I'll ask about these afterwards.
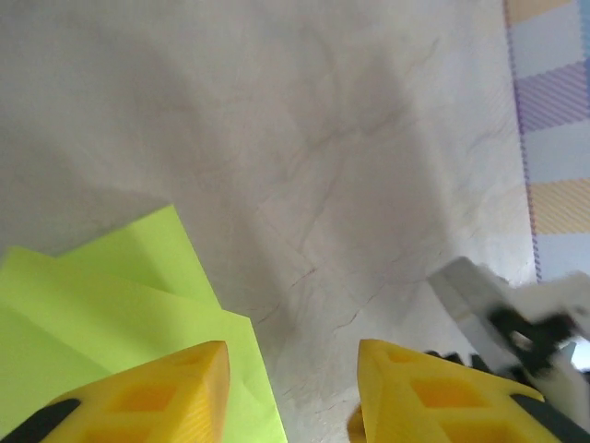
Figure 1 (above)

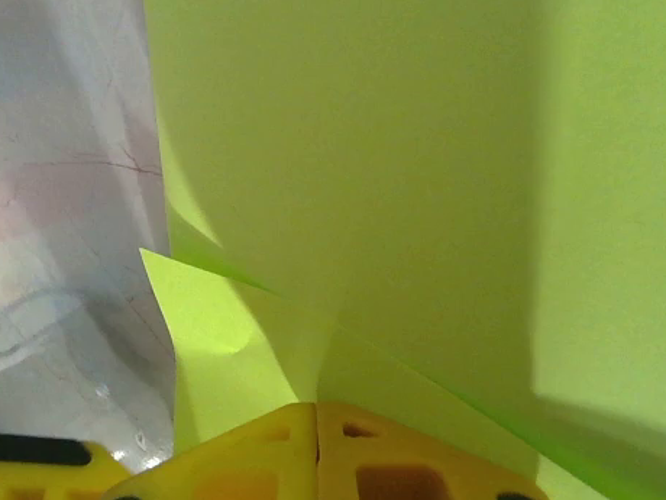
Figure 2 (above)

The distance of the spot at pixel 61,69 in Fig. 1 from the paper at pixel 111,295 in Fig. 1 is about 9.3 cm.
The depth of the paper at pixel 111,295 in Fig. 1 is 15.1 cm.
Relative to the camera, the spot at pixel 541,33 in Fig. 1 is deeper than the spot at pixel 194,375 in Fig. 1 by 49.4 cm.
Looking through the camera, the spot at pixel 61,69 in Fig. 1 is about 14.3 cm away.
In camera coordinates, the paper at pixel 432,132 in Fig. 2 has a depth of 6.1 cm.
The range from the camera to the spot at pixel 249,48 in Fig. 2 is 7.5 cm.
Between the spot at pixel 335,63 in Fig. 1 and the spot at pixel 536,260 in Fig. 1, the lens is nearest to the spot at pixel 335,63 in Fig. 1.
